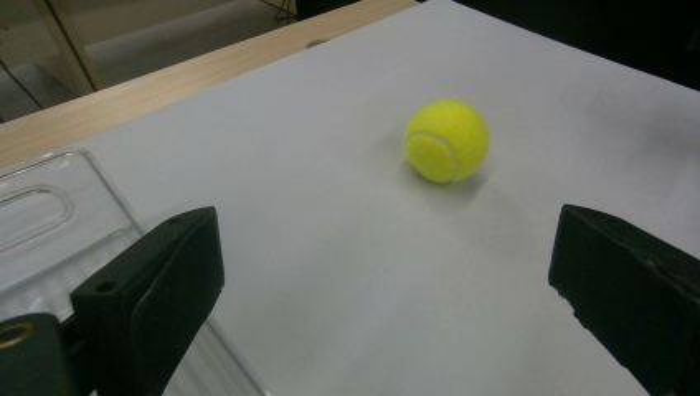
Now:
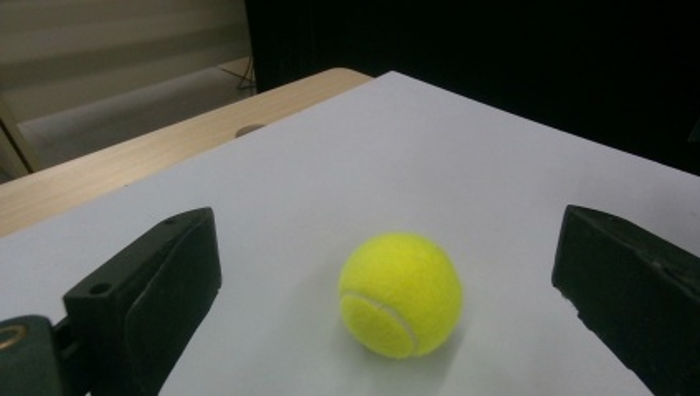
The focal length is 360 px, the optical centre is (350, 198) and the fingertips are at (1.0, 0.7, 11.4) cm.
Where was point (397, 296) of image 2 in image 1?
[448, 132]
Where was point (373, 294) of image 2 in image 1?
[432, 132]
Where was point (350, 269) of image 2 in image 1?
[415, 120]
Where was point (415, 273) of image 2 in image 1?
[460, 118]
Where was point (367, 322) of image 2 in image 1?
[426, 151]
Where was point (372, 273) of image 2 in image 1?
[431, 119]
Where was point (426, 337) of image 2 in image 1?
[464, 162]
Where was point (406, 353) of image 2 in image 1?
[449, 174]
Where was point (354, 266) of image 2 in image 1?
[418, 118]
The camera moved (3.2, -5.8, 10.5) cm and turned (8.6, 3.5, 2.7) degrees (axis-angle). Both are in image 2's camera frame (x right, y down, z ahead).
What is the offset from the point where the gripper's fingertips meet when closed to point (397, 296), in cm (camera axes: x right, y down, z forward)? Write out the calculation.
Same point in image 1: (448, 132)
Lens distortion: small
With the camera's turn undone = (448, 132) rotated by (-8.6, -3.5, -2.7) degrees = (421, 183)
Disparity in y = 183 - 296 = -113 px
Pixels from centre = 183 - 198 = -15 px
Depth = (focal length * move down - pixels from centre * move ahead) / disparity = (360 * (-5.8) - (-15) * 10.5) / (-113) = (-2088 - (-157.5)) / (-113) = -1930.5 / (-113) = 17.1 cm
Right of the camera = (x - centre x) * depth / focal length = (397 - 350) * 17.1 / 360 = 2.2 cm
Down from the camera = (y - centre y) * depth / focal length = (296 - 198) * 17.1 / 360 = 4.7 cm
Offset = (right, down, depth) - fingertips = (2.2, 4.7, 17.1) - (1.0, 0.7, 11.4) = (1.2, 4.0, 5.7) cm
Would closing now pinch that exact spot? no
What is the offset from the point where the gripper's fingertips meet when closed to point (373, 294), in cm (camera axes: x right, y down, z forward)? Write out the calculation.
Same point in image 1: (432, 132)
Lens distortion: small
With the camera's turn undone = (432, 132) rotated by (-8.6, -3.5, -2.7) degrees = (406, 184)
Disparity in y = 184 - 294 = -110 px
Pixels from centre = 184 - 198 = -14 px
Depth = (focal length * move down - pixels from centre * move ahead) / disparity = (360 * (-5.8) - (-14) * 10.5) / (-110) = (-2088 - (-147)) / (-110) = -1941 / (-110) = 17.6 cm
Right of the camera = (x - centre x) * depth / focal length = (373 - 350) * 17.6 / 360 = 1.1 cm
Down from the camera = (y - centre y) * depth / focal length = (294 - 198) * 17.6 / 360 = 4.7 cm
Offset = (right, down, depth) - fingertips = (1.1, 4.7, 17.6) - (1.0, 0.7, 11.4) = (0.1, 4.0, 6.2) cm
Would closing now pinch that exact spot? no
